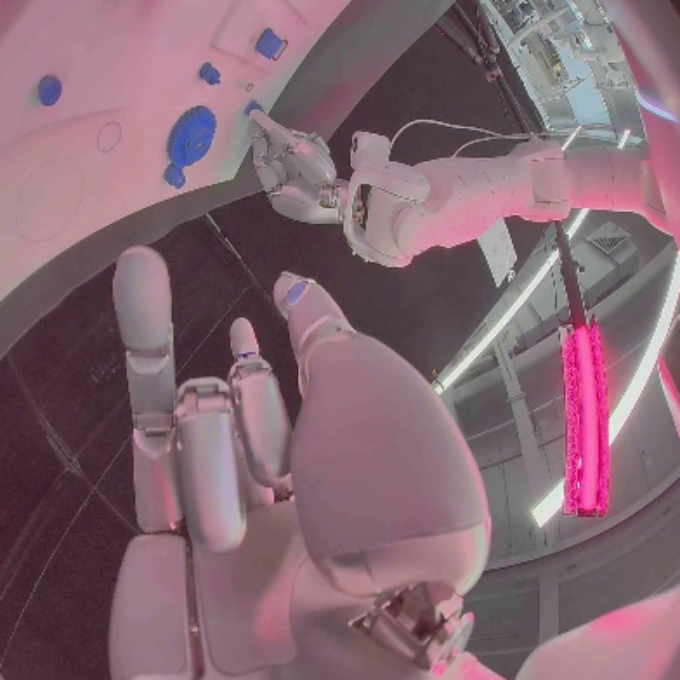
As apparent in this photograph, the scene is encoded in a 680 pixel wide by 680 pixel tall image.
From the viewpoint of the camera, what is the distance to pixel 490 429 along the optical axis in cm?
253.5

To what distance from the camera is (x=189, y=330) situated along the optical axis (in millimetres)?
710

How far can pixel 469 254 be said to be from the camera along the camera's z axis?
1.067m

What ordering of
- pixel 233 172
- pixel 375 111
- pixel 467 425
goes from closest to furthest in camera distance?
pixel 233 172, pixel 375 111, pixel 467 425

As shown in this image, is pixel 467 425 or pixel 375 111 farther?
pixel 467 425

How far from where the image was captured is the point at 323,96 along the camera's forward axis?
0.381 metres

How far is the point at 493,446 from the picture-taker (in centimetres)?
254.7

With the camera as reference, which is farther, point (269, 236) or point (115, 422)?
point (269, 236)

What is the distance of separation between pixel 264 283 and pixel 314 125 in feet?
2.122

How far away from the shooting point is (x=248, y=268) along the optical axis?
3.232 feet

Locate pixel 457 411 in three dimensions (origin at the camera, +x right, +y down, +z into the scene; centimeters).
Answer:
(168.7, 79.3, 307.9)

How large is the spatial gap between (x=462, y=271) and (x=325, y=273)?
683 mm

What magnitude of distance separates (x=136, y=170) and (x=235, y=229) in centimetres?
86.5

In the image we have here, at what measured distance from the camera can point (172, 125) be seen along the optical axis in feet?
0.511

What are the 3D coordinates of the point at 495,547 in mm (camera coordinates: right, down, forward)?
(1818, 1804, 1921)

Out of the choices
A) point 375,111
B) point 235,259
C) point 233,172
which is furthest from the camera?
point 235,259

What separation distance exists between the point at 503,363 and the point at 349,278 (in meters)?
2.426

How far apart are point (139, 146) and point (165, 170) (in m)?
0.057

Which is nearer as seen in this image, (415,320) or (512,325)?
(415,320)

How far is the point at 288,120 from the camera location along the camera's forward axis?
358 mm

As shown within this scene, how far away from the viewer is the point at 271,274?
3.290 ft

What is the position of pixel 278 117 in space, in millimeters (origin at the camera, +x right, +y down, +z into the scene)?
(-93, -302, 320)

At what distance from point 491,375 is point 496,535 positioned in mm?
1690
